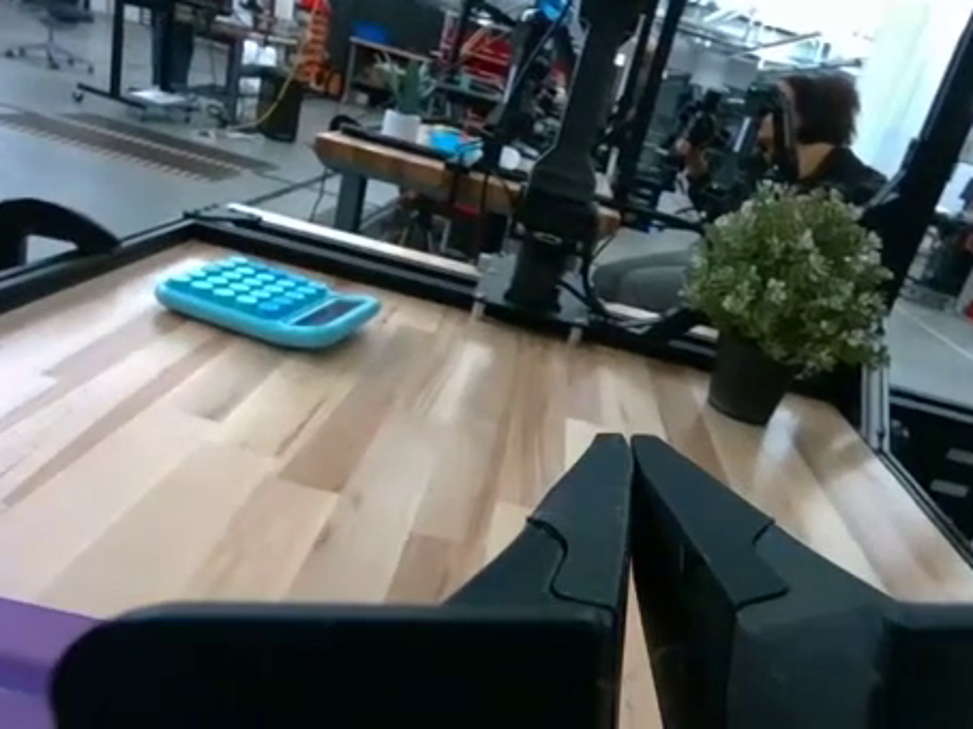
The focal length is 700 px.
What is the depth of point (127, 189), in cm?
354.6
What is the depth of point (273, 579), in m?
0.324
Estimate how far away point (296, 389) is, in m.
0.496
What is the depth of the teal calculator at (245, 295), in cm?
55.9
